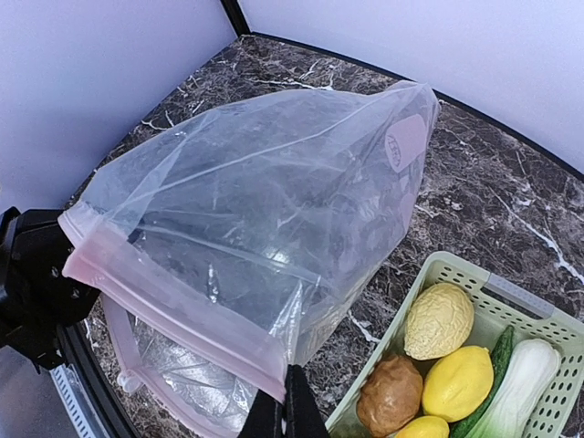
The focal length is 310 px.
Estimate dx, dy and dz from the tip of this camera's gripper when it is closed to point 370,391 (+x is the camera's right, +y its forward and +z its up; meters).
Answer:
(0.085, 0.171, -0.116)

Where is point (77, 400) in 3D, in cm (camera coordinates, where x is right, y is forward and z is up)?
(-34.9, 38.7, -30.5)

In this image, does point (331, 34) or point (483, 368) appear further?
point (331, 34)

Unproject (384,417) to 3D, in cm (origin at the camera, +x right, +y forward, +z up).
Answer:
(9.6, 24.5, -18.7)

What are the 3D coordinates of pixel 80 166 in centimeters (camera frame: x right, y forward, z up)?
(-50.2, 65.6, 13.1)

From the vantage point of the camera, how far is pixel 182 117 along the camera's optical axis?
2.020 ft

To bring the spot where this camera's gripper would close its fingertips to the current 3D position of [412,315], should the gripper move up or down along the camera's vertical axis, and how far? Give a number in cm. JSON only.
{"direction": "down", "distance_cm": 4.2}

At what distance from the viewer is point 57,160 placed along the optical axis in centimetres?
60.0

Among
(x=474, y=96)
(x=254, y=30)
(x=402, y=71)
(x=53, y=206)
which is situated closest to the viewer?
(x=474, y=96)

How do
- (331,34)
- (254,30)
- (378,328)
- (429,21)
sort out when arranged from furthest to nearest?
(254,30), (331,34), (429,21), (378,328)

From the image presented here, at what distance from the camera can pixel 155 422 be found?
0.35 m

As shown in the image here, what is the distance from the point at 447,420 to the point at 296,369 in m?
0.26

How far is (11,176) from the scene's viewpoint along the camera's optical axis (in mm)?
527

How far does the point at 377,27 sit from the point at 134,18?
0.53 m

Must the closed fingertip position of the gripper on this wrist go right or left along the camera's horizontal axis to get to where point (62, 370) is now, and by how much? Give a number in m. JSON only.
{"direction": "left", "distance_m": 0.398}

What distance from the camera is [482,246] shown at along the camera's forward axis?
13.26 inches

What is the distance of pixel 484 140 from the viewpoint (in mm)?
398

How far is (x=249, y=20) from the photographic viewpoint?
0.71 meters

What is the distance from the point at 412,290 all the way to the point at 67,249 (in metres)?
0.27

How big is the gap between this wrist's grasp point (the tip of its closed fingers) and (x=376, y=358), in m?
0.19

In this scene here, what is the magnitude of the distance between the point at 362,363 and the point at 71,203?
2.245ft

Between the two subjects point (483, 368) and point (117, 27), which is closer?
point (483, 368)

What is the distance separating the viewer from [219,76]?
64.8 cm

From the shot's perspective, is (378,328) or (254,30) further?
(254,30)

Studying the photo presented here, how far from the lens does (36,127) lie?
0.52 meters

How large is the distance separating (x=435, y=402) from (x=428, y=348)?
0.182 feet

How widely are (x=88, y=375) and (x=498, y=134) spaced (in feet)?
2.51
